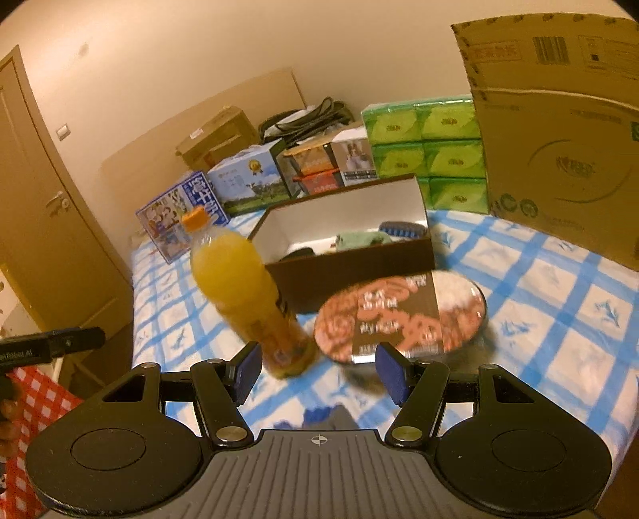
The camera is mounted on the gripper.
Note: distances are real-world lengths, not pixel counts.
Q: How long would a straight line from point <147, 315> to point <497, 161> be? Tell me briefly.
A: It comes to 0.923 m.
Q: In this picture, how far from the camera is point <497, 161>? Tell me briefly.
A: Point <497, 161> sits about 0.462 m away.
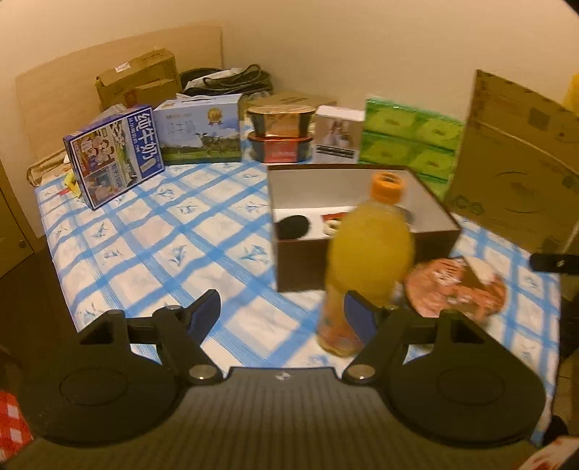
Q: How long would a straight line from point <226, 63> to point <449, 276> be? Tell me briefly.
A: It comes to 1.832 m.
Q: In this picture, how far from the camera is point <345, 157>? Tell me briefly.
A: Point <345, 157> sits about 0.729 m away.
